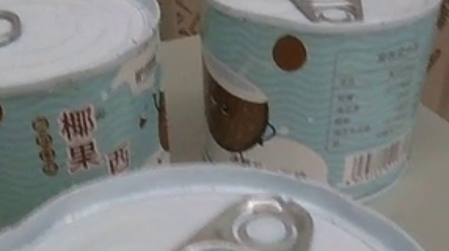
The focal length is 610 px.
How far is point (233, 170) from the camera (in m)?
0.11
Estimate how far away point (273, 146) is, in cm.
18.7
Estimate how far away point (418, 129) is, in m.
0.24
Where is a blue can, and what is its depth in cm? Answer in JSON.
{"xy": [319, 27], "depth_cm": 16.0}
